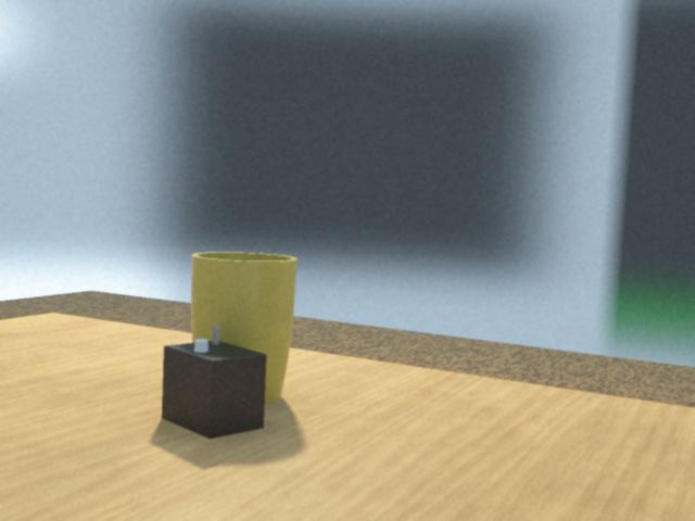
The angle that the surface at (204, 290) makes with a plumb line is 1°.
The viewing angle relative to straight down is 85°.
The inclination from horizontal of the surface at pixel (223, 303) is 88°.
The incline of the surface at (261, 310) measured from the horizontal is 88°.
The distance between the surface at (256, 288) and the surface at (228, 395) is 4.0 inches.
